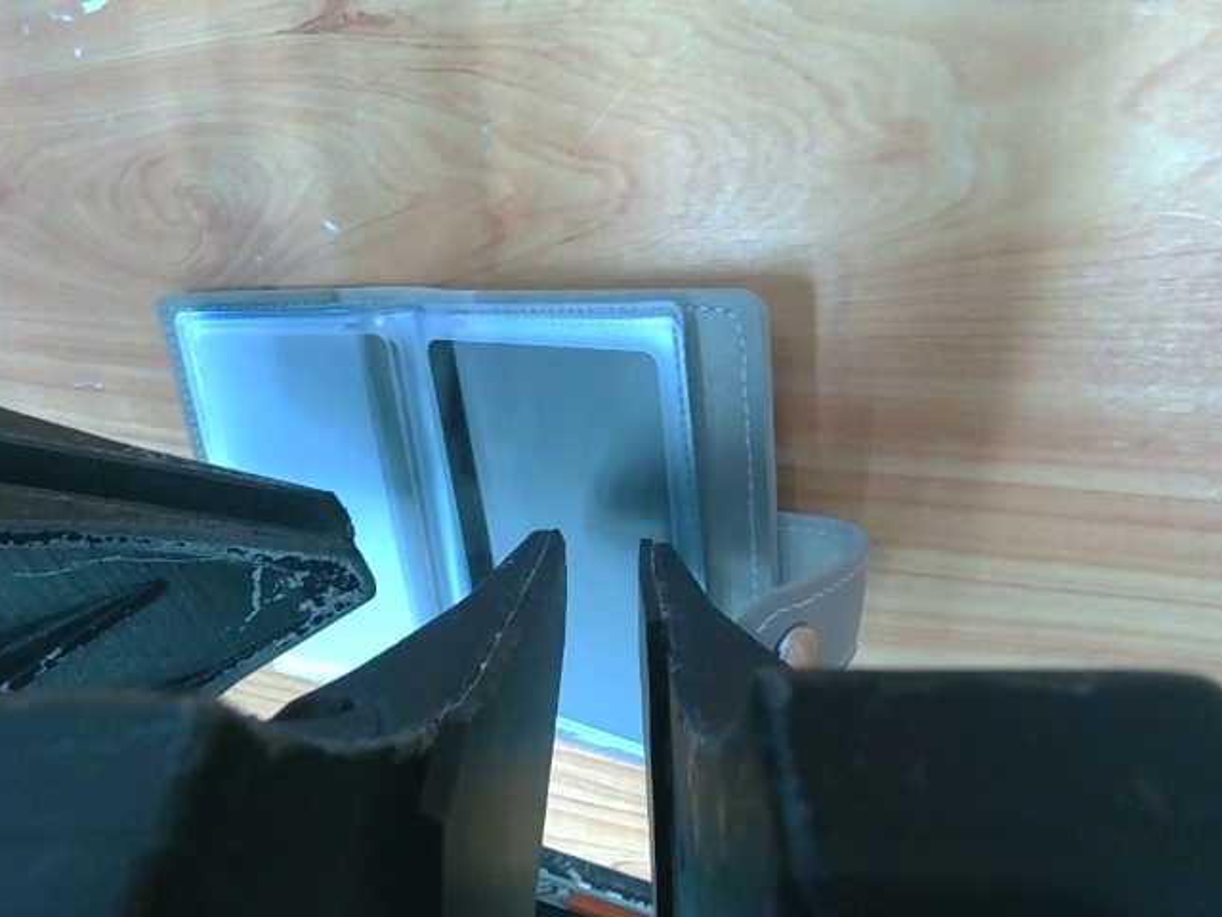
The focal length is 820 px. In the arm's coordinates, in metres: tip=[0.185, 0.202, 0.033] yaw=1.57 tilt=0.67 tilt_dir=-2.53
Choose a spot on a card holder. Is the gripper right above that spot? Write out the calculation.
Card holder: at (495, 415)
Spot straight below the gripper: (612, 540)
Gap right in the image ≈ -0.025 m
Gap up in the image ≈ 0.021 m
Image right, in the arm's axes = (cos(yaw), sin(yaw)) = (cos(1.57), sin(1.57)) = (0.001, 1.000)
Image up, in the arm's axes = (-sin(yaw), cos(yaw)) = (-1.000, 0.001)
Move = gap right × image right + gap up × image up = -0.025 × (0.001, 1.000) + 0.021 × (-1.000, 0.001) = (-0.021, -0.025) m
New position = tip + move = (0.185, 0.202) + (-0.021, -0.025) = (0.164, 0.177) m
Length of the move = √((-0.021)² + (-0.025)²) = 0.033 m
Lined up (within 0.02 m)? 0.033 ≥ 0.02, so no
